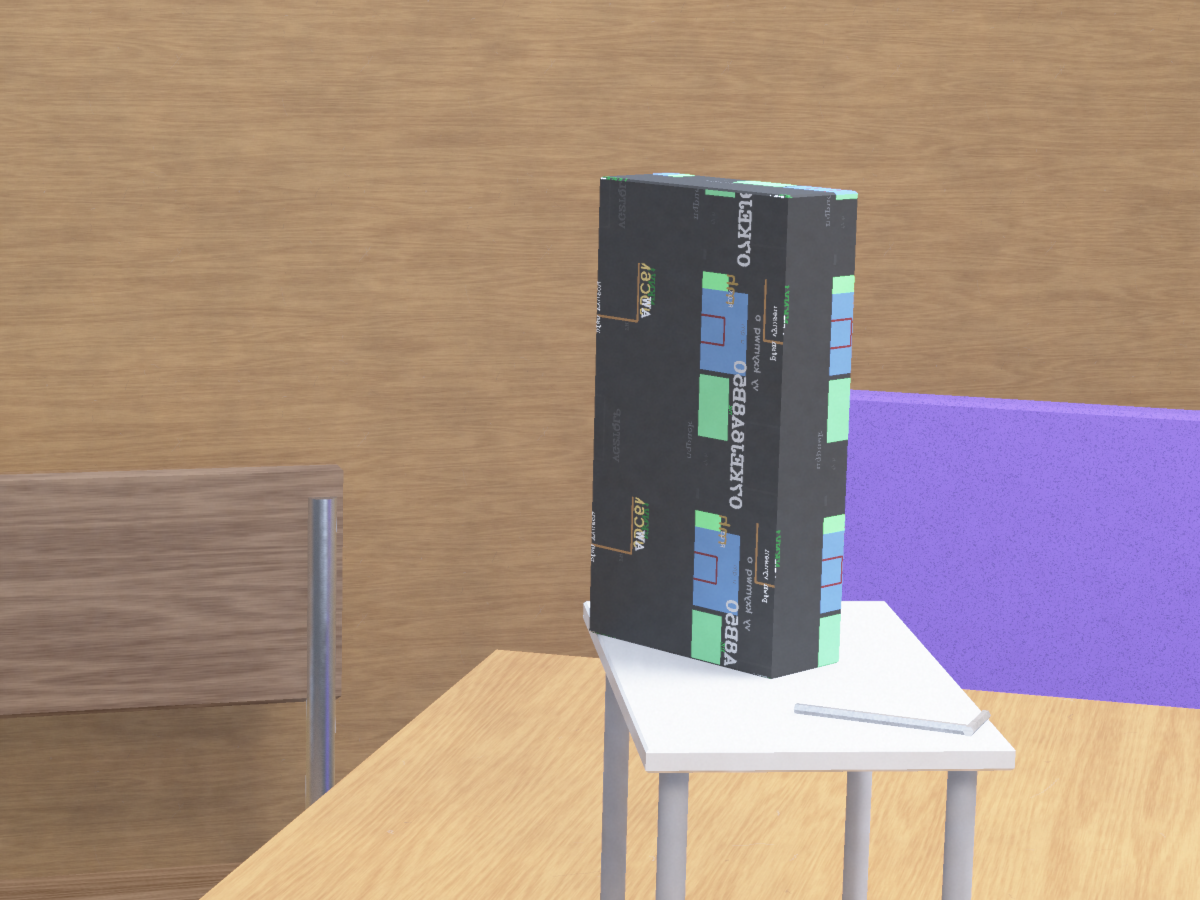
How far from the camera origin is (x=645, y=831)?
1.29 meters

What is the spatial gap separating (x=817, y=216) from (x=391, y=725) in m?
2.06

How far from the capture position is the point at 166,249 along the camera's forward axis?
2817 millimetres

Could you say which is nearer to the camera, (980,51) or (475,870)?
(475,870)

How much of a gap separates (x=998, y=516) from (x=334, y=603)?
684mm

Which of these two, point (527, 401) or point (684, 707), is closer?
point (684, 707)

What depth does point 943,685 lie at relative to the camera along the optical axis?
38.97 inches

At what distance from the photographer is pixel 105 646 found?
261.1 centimetres

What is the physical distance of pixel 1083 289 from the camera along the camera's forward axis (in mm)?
3125

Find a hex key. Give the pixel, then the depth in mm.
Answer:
[894, 719], 935 mm

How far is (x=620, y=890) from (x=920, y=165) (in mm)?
2027

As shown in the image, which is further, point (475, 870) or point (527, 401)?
point (527, 401)

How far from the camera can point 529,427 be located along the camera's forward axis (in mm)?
2963

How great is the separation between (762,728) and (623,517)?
133mm

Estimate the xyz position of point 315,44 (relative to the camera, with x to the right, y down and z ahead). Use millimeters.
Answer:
(-287, -410, 2825)

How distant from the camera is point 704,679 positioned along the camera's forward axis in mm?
990

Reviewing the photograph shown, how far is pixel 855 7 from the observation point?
2988 mm

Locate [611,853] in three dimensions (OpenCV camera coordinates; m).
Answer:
(0.005, 0.158, 1.099)
